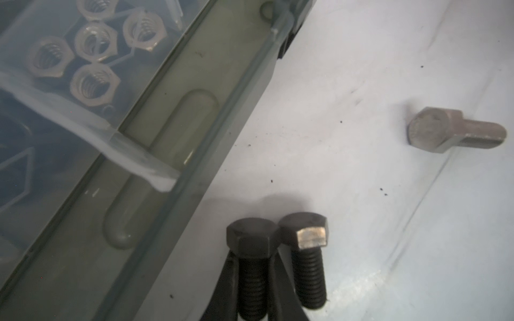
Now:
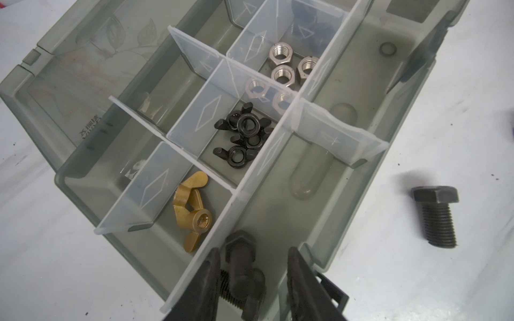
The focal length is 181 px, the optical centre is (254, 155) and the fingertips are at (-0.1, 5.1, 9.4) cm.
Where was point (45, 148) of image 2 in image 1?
out of view
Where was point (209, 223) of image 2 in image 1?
out of view
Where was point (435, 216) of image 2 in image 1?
[301, 268]
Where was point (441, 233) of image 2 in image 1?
[309, 290]
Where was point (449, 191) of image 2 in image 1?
[313, 231]
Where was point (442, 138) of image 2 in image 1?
[329, 141]
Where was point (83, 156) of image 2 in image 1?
out of view
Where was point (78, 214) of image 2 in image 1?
out of view
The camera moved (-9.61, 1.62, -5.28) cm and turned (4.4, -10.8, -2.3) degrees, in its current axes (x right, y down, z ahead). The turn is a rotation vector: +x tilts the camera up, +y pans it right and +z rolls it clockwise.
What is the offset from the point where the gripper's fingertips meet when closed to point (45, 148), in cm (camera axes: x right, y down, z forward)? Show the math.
Same point in image 1: out of view, so can't triangulate
Depth by eye ≈ 17.2 cm
Right of the camera = (x - centre x) × depth / focal length = (45 - 254) × 17.2 / 181 = -19.9 cm
Down from the camera = (y - centre y) × depth / focal length = (148 - 155) × 17.2 / 181 = -0.7 cm
From the fingertips = (right, down, depth) - fingertips = (-19.9, -0.7, 17.2) - (-0.1, 5.1, 9.4) = (-19.8, -5.8, 7.8) cm
Between the fingers? no
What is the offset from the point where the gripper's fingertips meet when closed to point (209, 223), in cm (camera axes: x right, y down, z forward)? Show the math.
Same point in image 1: out of view, so can't triangulate
Depth by eye ≈ 15.5 cm
Right of the camera ≈ -3.9 cm
Down from the camera ≈ 5.4 cm
From the fingertips = (right, down, depth) - fingertips = (-3.9, 5.4, 15.5) - (-0.1, 5.1, 9.4) = (-3.8, 0.3, 6.1) cm
Between the fingers? no
